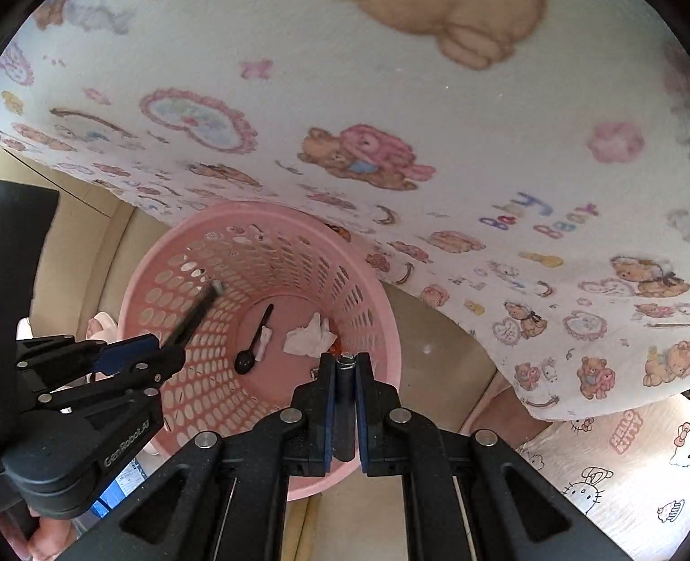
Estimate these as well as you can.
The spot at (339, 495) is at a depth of 36.0 cm.
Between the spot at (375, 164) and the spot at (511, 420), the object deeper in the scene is the spot at (511, 420).
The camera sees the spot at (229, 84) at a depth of 3.9 cm.
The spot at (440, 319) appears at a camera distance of 41.0 cm.
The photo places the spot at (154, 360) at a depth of 12.9 cm.
